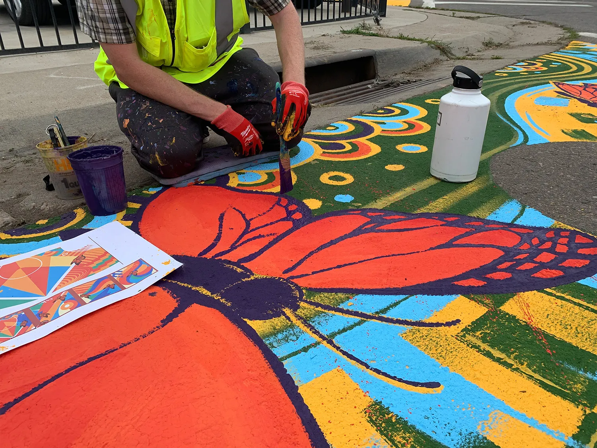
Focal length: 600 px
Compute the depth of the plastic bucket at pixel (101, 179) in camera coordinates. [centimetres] 123 centimetres
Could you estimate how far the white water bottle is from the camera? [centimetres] 130 centimetres
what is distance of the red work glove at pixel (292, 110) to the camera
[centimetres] 132 centimetres
